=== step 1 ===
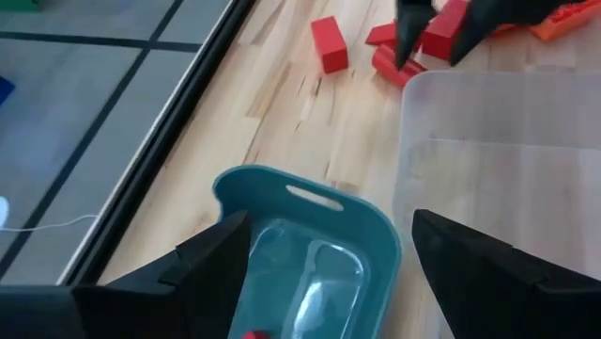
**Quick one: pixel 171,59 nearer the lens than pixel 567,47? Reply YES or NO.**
NO.

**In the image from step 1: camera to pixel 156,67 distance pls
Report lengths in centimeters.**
179 cm.

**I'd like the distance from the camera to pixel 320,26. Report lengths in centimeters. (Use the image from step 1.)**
37 cm.

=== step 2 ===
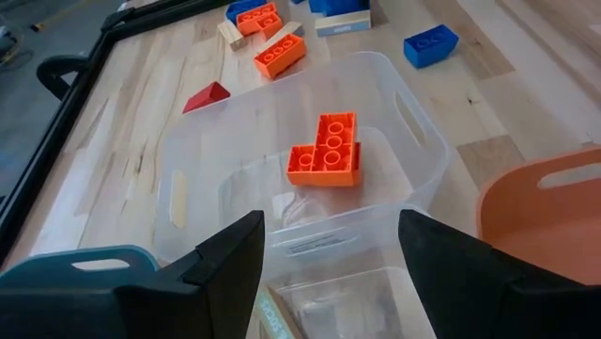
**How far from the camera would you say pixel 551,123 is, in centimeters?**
26 cm.

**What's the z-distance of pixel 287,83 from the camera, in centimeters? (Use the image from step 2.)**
39 cm.

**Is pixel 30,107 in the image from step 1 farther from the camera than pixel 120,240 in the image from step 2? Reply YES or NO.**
YES.

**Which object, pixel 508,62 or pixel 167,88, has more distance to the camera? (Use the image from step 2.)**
Pixel 167,88.

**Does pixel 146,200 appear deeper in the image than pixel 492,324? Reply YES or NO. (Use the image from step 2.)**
YES.

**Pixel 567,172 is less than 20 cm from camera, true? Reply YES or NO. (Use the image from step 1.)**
NO.

